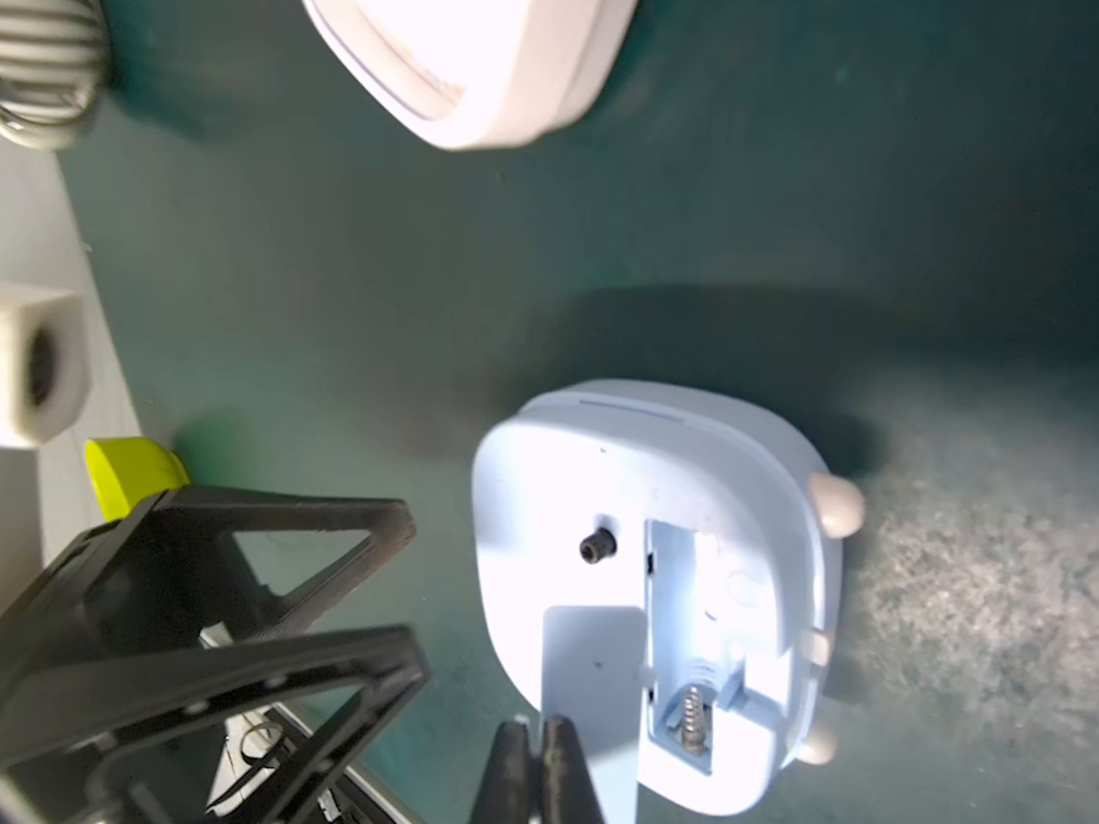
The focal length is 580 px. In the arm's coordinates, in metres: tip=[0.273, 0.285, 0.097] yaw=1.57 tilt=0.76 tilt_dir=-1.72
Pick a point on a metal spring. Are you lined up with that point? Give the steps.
Metal spring: at (694, 720)
Spot straight below the gripper: (681, 609)
Gap right in the picture ≈ 0.006 m
Gap up in the picture ≈ -0.027 m
Picture right, in the arm's axes = (cos(yaw), sin(yaw)) = (cos(1.57), sin(1.57)) = (0.001, 1.000)
Picture up, in the arm's axes = (-sin(yaw), cos(yaw)) = (-1.000, 0.001)
Move = gap right × picture right + gap up × picture up = 0.006 × (0.001, 1.000) + (-0.027) × (-1.000, 0.001) = (0.027, 0.006) m
New position = tip + move = (0.273, 0.285) + (0.027, 0.006) = (0.300, 0.291) m
Distance to move = √(0.027² + 0.006²) = 0.028 m
Lined up (within 0.02 m)? 0.028 ≥ 0.02, so no
